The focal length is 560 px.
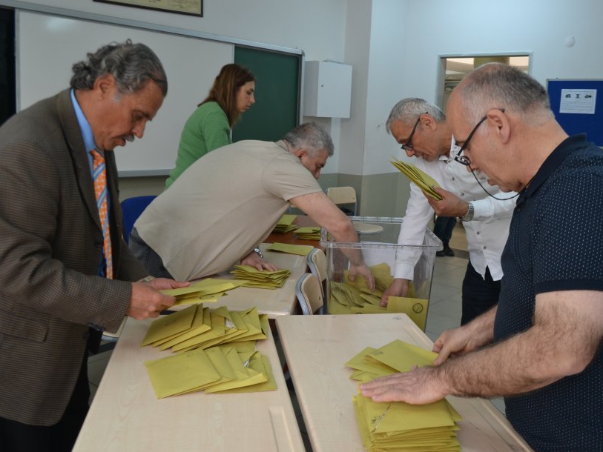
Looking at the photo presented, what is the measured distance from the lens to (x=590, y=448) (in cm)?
111

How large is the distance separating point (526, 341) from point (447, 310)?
4.11 metres

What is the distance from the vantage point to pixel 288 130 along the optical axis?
6.14m

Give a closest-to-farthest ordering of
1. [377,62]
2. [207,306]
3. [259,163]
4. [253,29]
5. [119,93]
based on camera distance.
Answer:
[119,93]
[207,306]
[259,163]
[253,29]
[377,62]

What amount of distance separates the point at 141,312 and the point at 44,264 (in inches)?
11.2

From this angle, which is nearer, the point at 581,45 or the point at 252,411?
the point at 252,411

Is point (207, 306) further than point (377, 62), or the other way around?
point (377, 62)

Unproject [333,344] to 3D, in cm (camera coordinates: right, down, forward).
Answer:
(10, 37, 177)

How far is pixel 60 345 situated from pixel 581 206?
1321 millimetres

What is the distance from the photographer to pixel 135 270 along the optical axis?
203 centimetres

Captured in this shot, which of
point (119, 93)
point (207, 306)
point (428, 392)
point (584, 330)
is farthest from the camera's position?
point (207, 306)

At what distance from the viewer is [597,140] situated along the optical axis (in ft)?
20.2

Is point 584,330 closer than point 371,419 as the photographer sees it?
Yes

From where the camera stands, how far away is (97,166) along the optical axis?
5.58ft

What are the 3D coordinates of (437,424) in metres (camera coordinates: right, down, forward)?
(0.29, 0.42, 1.18)

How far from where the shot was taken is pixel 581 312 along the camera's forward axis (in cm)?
96

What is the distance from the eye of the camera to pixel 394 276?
7.42ft

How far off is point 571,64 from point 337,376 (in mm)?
5873

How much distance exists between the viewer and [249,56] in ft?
18.2

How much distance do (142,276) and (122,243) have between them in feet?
0.52

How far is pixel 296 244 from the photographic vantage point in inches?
130

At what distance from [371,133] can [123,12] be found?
3305 mm

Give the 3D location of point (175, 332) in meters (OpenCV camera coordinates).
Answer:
(-0.37, 0.31, 1.67)
